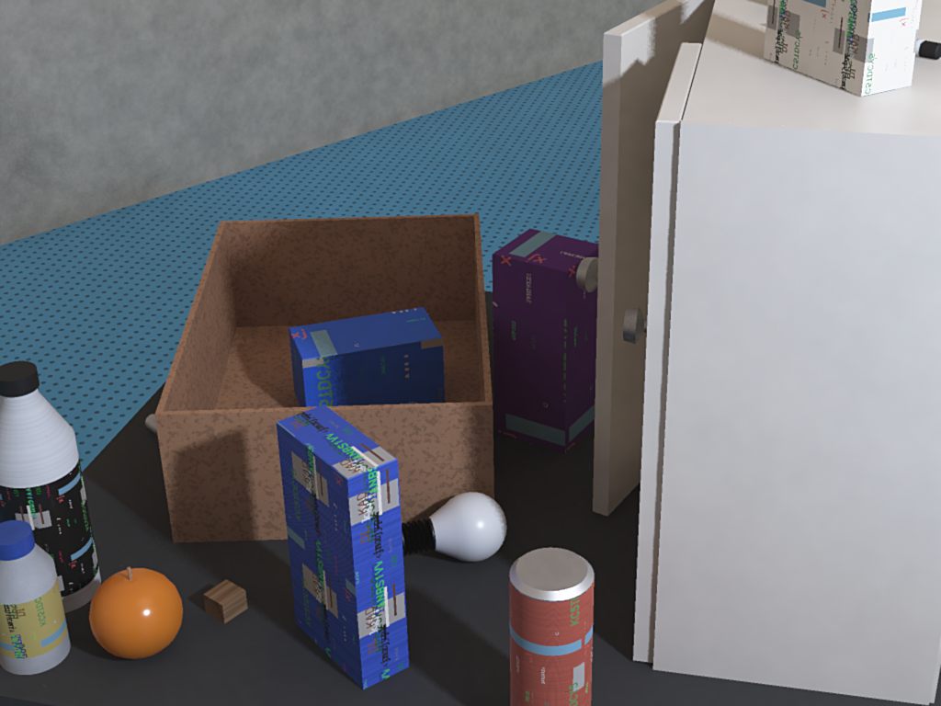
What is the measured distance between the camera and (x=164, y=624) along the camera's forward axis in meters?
1.004

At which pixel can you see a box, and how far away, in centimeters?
(345, 543), 94.2 centimeters

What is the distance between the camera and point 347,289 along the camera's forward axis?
1.462 meters

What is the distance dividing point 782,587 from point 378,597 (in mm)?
271

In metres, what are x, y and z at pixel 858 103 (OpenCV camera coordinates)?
(0.229, -0.147, 0.839)

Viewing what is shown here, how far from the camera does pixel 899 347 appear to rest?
849 millimetres

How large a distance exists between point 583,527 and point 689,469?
0.252 meters

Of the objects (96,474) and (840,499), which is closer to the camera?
(840,499)

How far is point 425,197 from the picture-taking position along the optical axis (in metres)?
4.030

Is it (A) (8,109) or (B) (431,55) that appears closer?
(A) (8,109)

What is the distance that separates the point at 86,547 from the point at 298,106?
3358 millimetres

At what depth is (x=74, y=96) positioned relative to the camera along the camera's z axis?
379.2 centimetres

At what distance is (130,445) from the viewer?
1.285m

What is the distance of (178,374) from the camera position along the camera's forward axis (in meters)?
1.166

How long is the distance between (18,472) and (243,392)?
0.366 metres

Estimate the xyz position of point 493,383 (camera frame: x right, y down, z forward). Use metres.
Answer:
(0.022, 0.030, 1.370)

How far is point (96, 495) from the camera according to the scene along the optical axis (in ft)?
3.987

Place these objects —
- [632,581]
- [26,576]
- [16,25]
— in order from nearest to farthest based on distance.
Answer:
1. [26,576]
2. [632,581]
3. [16,25]
